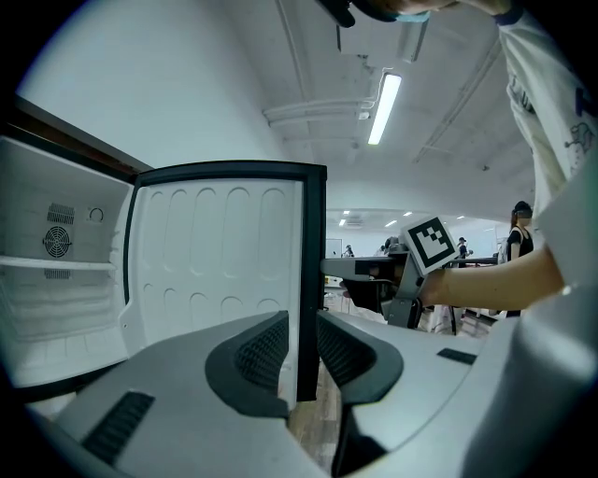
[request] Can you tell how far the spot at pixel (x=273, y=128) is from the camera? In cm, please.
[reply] Looks like 169.1 cm.
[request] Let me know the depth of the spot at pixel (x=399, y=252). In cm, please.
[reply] I'd say 15.9 cm.
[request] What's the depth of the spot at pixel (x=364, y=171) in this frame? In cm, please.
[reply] Around 273.9 cm.
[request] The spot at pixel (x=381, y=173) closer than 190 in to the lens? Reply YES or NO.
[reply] YES
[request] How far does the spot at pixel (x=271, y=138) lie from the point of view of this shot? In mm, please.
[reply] Somewhere near 1670 mm.
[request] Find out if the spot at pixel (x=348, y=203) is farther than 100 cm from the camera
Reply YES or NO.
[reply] YES
